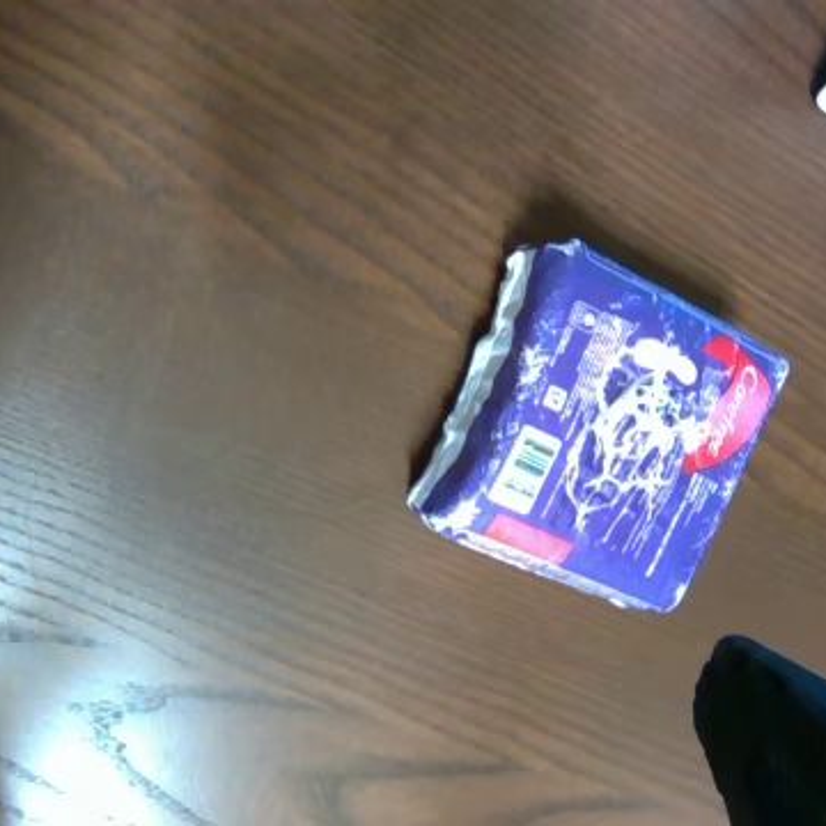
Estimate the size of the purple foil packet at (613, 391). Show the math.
Actual size ≈ 12.5 cm
Endpoints: (533, 569), (660, 289)
Size in the image = √((660 - 533)² + (569 - 289)²) = 307 px
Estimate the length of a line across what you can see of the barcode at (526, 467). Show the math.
Actual size ≈ 3.3 cm
Endpoints: (507, 506), (544, 432)
Size in the image = √((544 - 507)² + (506 - 432)²) = 83 px
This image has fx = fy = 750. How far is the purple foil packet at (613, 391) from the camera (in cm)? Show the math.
Depth = focal length × actual size / size in the image = 750 × 12.5 / 307 = 30.5 cm
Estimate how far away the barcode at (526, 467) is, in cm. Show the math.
Depth = focal length × actual size / size in the image = 750 × 3.3 / 83 = 29.8 cm
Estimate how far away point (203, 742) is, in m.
0.34
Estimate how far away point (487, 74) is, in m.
0.33
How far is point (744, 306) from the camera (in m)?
0.38
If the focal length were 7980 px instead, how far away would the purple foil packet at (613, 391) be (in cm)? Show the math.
Depth = focal length × actual size / size in the image = 7980 × 12.5 / 307 = 324.9 cm
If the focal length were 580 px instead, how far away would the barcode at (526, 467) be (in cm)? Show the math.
Depth = focal length × actual size / size in the image = 580 × 3.3 / 83 = 23.1 cm
